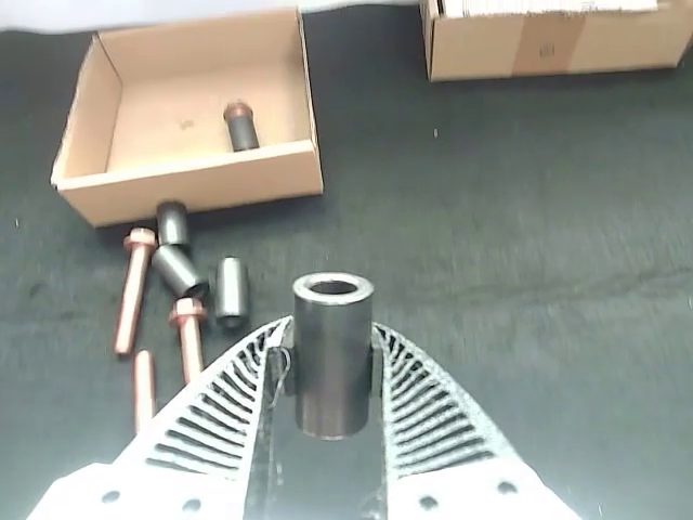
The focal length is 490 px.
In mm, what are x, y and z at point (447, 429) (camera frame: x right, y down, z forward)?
(19, 32, 89)

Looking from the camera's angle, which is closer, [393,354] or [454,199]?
[393,354]

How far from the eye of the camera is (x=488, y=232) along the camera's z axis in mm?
296

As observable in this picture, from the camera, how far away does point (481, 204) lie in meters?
0.31

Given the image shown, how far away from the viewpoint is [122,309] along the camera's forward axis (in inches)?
11.09

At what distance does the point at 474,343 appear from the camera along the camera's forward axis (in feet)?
0.85

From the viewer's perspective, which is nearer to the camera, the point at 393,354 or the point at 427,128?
the point at 393,354

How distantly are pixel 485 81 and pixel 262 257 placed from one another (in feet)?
0.71

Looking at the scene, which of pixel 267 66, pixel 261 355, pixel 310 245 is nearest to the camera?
pixel 261 355

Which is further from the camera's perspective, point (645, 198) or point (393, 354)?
point (645, 198)

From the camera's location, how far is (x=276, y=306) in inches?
11.13

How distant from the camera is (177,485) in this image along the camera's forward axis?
0.248 ft

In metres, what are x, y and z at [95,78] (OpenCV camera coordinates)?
(-0.179, -0.126, 0.358)

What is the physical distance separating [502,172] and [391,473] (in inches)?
10.71

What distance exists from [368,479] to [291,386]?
0.428 ft

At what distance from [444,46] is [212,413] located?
32.8cm

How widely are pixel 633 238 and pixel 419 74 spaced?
19.6 cm

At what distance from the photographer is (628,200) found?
29.9 centimetres

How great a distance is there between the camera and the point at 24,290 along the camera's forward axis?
305 mm

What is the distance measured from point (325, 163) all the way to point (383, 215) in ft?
0.20

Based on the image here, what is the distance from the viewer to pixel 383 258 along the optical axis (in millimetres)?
293

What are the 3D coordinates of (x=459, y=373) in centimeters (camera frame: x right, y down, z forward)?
(5.9, 6.1, 25.0)

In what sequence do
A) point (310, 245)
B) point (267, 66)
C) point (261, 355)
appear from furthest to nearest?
point (267, 66) → point (310, 245) → point (261, 355)
